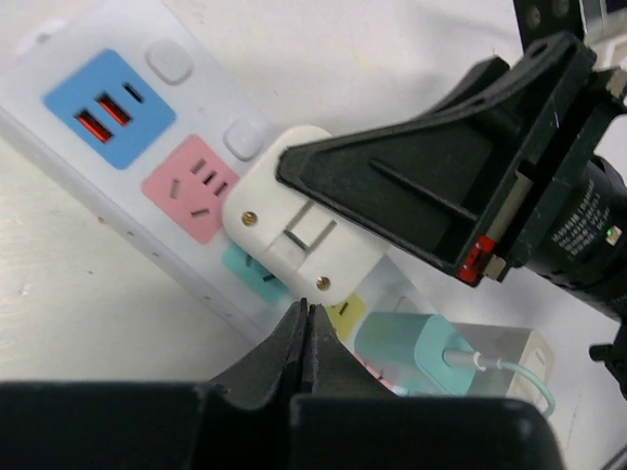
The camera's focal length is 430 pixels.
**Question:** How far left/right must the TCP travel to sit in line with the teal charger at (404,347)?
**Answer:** 4 centimetres right

